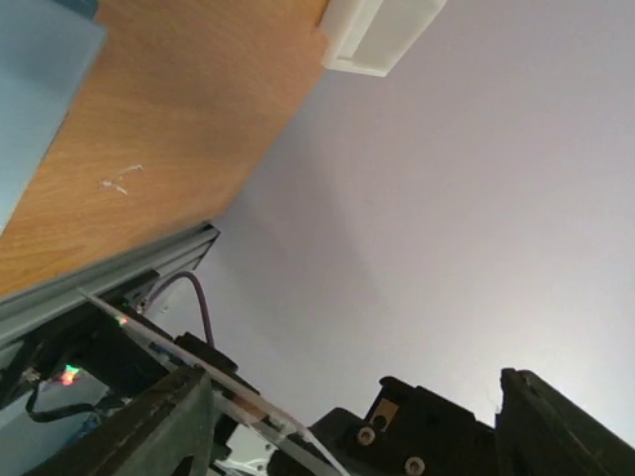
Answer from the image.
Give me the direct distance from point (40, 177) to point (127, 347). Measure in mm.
~228 millimeters.

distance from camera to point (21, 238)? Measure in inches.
~10.2 inches.

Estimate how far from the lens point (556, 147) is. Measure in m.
~0.678 meters.

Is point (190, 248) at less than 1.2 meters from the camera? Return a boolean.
True

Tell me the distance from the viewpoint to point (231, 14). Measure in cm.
~29.4 centimeters.

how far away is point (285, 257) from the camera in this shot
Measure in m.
~0.742 meters.

